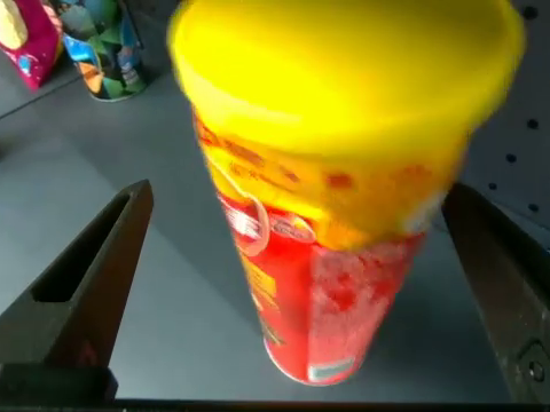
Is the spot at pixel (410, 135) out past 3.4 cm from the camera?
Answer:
yes
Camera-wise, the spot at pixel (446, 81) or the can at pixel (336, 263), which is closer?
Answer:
the spot at pixel (446, 81)
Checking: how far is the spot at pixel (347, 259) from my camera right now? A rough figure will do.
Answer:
10 cm
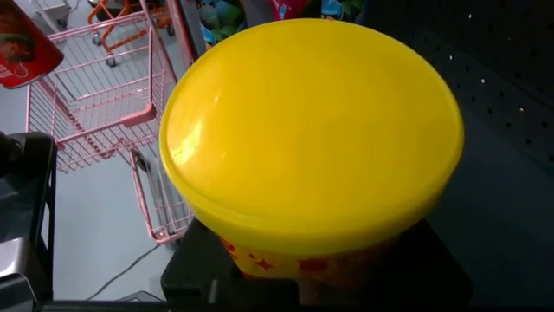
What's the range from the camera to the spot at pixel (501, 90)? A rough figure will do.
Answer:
30 cm
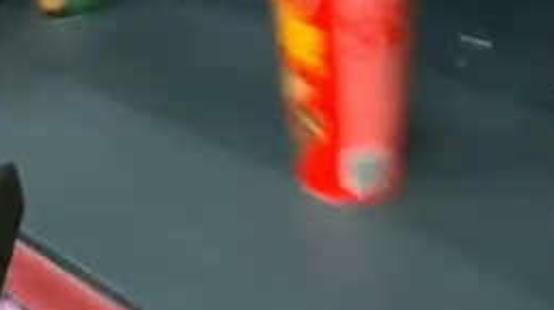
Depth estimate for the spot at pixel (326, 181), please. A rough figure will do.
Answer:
47 cm
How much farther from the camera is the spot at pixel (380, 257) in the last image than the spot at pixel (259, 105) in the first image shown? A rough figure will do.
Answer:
37 cm
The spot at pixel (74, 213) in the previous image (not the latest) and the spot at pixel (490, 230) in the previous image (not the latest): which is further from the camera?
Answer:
the spot at pixel (74, 213) in the previous image (not the latest)
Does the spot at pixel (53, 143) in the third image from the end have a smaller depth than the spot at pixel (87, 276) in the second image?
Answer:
yes
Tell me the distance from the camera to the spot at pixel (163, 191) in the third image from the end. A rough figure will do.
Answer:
34 cm
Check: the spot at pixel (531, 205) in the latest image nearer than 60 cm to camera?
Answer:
yes
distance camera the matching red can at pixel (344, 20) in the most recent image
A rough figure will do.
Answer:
37 cm
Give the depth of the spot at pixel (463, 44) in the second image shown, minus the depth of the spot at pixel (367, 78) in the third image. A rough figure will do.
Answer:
-8 cm
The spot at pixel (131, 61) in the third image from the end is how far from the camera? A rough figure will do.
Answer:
40 cm
